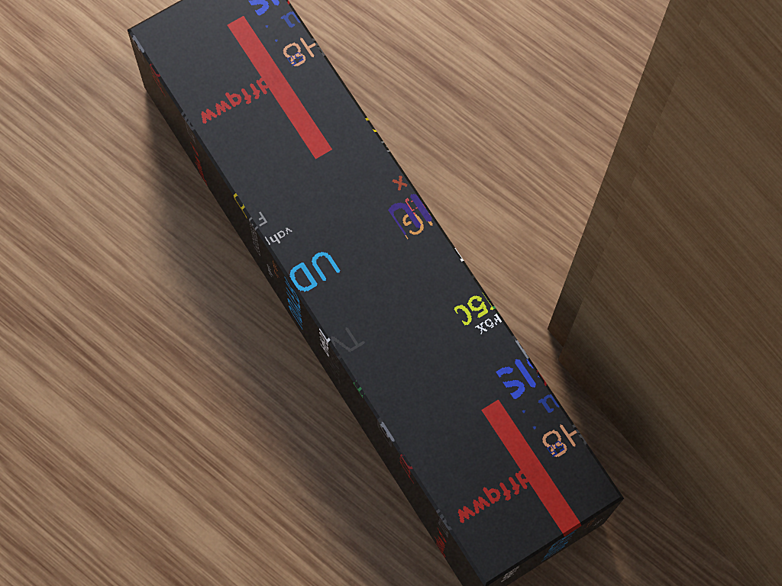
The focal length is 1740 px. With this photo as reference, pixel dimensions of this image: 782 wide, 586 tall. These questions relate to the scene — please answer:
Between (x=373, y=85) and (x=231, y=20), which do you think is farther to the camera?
(x=373, y=85)

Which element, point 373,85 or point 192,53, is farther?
point 373,85

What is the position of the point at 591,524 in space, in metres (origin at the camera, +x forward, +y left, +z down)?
(0.451, -0.052, 0.060)

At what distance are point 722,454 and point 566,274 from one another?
94 mm

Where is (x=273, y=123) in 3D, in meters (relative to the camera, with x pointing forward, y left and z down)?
(0.464, 0.031, -0.045)

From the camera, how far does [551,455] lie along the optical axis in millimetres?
439

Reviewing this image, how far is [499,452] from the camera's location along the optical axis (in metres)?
0.439

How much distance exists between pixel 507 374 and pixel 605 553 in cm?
6.4

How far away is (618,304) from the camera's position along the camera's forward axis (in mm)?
411

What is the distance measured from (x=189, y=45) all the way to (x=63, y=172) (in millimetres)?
61

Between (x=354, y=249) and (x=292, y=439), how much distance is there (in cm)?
6.1

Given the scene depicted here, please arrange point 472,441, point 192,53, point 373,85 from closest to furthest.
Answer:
point 472,441
point 192,53
point 373,85

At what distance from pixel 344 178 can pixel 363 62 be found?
0.216 ft

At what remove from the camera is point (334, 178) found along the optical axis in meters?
0.460

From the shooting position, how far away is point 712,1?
0.274 meters

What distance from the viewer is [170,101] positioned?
0.472 metres

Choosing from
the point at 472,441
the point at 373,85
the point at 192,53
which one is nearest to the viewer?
the point at 472,441

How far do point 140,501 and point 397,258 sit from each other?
0.323 ft

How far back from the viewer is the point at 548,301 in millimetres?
494

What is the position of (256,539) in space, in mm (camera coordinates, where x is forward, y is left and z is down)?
(473, 36, 67)

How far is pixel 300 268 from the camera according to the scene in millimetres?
453

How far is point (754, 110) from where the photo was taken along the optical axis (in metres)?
0.286

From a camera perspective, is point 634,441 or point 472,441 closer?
point 472,441
